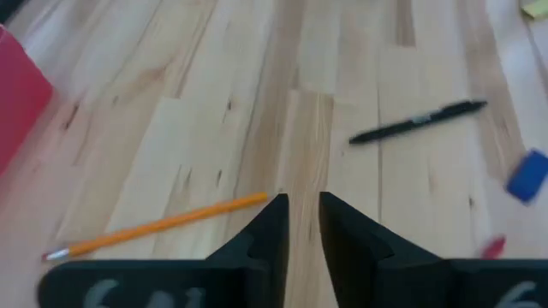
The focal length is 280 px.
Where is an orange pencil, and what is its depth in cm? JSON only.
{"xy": [126, 234], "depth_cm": 21.8}
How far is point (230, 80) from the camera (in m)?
0.290
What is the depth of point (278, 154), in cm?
25.1
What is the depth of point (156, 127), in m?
0.266
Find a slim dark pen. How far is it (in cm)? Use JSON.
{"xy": [457, 109], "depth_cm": 26.4}
